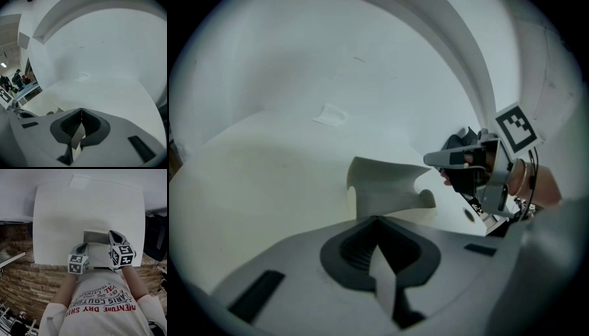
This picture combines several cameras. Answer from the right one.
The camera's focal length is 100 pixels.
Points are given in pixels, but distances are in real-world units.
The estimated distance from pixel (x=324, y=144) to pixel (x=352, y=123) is 25 cm.
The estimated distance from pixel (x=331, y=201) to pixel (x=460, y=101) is 98 cm.
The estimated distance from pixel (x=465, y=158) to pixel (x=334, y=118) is 47 cm.
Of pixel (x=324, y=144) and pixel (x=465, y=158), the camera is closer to pixel (x=465, y=158).
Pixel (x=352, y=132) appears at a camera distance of 37 cm.
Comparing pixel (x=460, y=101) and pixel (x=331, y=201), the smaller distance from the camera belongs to pixel (x=331, y=201).
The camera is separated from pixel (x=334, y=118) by 39 cm.
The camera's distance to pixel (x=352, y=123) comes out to 43 cm.
